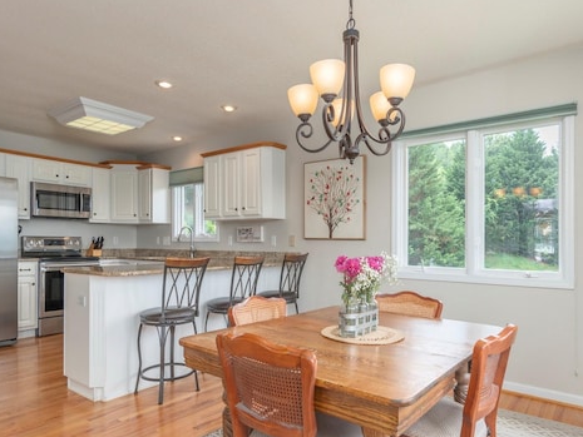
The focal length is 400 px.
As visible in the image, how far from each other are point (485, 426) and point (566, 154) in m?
2.24

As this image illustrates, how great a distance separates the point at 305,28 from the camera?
263 cm

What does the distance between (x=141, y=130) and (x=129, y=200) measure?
1.27 meters

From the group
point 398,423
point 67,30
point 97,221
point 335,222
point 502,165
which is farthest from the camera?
point 97,221

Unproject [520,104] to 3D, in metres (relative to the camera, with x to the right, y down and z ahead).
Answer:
(1.76, -0.87, 3.06)

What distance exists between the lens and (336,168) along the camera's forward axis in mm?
4102

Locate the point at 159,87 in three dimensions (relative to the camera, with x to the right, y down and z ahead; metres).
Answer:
(-1.17, -1.17, 3.70)

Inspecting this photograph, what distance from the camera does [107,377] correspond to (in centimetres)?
295

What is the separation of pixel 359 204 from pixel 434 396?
8.86 feet

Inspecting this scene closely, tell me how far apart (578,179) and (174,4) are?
9.53ft

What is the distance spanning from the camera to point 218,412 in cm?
275

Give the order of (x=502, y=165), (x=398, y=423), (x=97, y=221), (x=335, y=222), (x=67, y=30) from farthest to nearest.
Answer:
(x=97, y=221) → (x=335, y=222) → (x=502, y=165) → (x=67, y=30) → (x=398, y=423)

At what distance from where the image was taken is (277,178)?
4.54 meters

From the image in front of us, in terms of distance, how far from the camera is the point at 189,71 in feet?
11.0

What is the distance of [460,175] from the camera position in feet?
11.1

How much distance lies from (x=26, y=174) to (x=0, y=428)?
3633mm

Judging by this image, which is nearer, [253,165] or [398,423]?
[398,423]

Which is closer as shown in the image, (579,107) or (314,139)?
(579,107)

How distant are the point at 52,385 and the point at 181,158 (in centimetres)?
348

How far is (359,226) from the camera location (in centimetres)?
390

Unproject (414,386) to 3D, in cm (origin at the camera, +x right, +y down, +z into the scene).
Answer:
(38, 51, 119)

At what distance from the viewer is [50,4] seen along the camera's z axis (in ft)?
7.92

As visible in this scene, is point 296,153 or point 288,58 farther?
point 296,153
